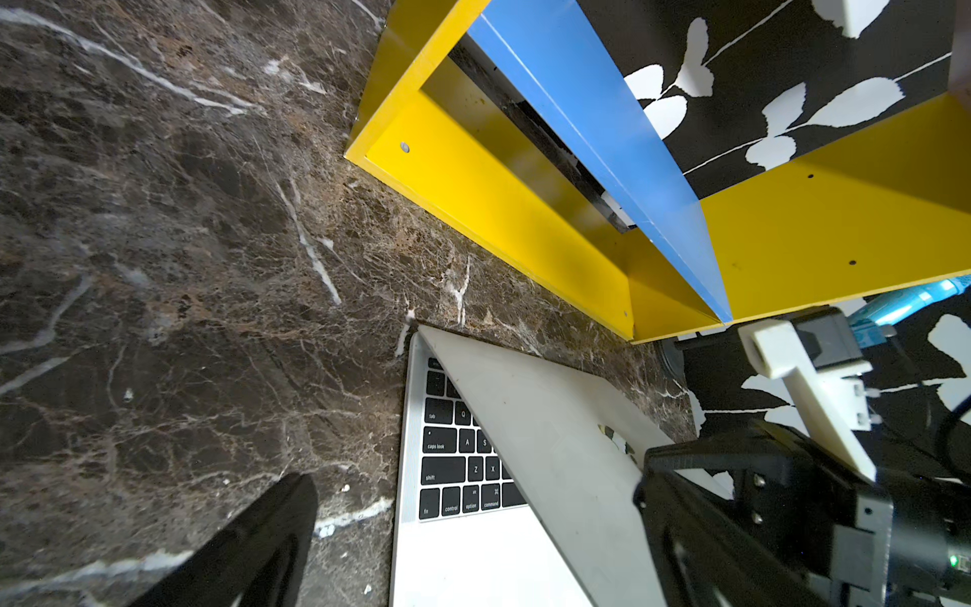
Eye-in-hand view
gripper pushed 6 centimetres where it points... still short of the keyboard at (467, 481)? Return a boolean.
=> True
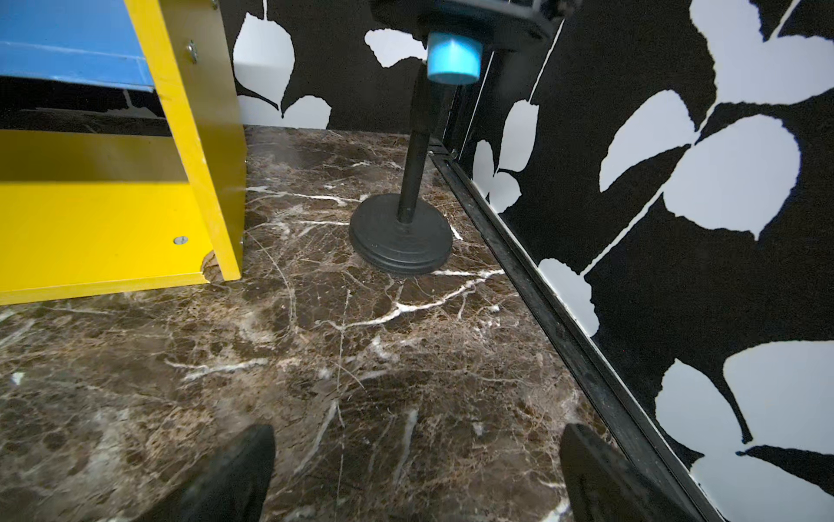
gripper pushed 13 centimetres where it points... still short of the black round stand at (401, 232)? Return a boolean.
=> True
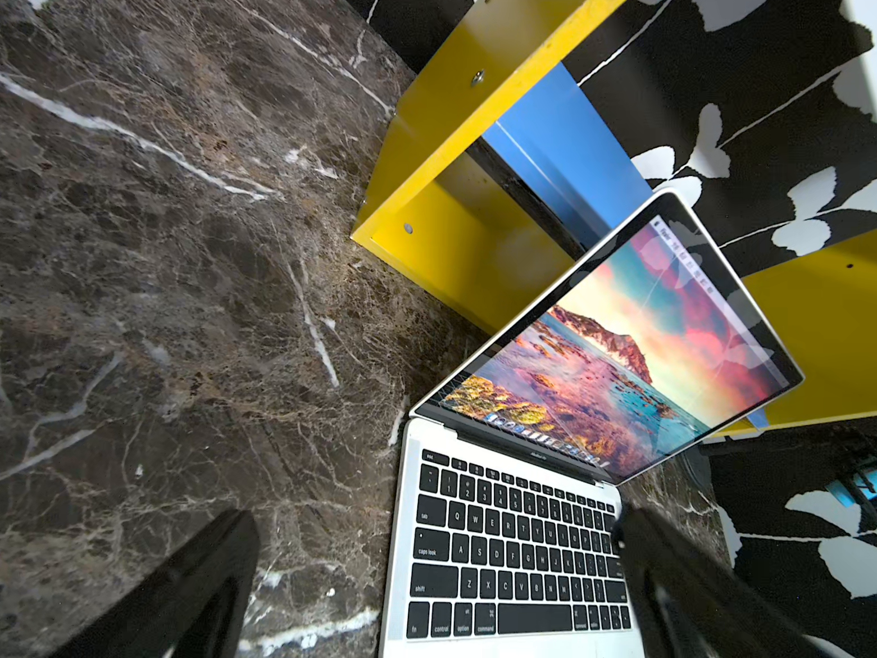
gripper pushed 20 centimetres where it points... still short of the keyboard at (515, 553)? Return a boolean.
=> False
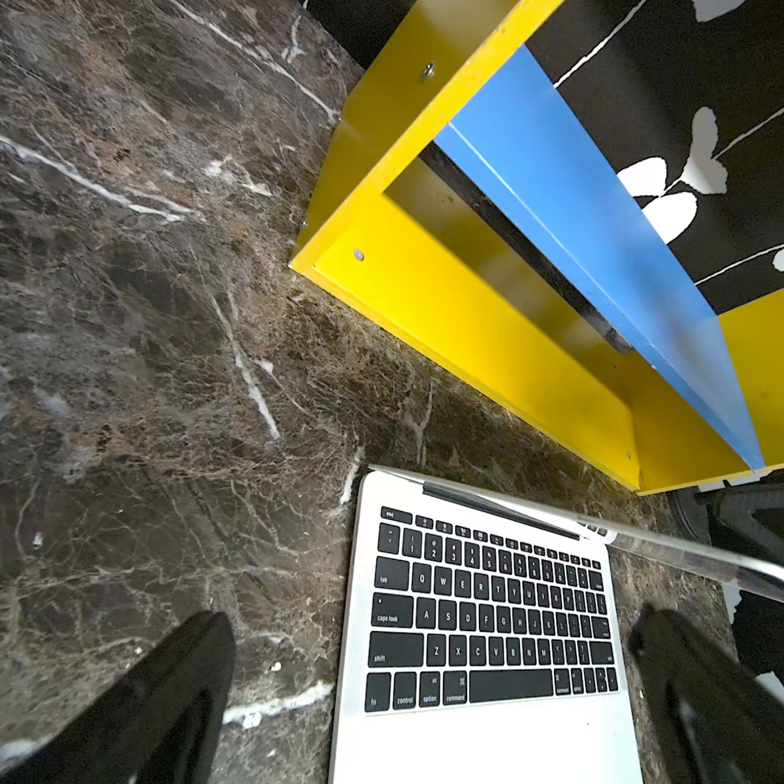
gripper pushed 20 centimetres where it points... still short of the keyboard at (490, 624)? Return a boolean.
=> False
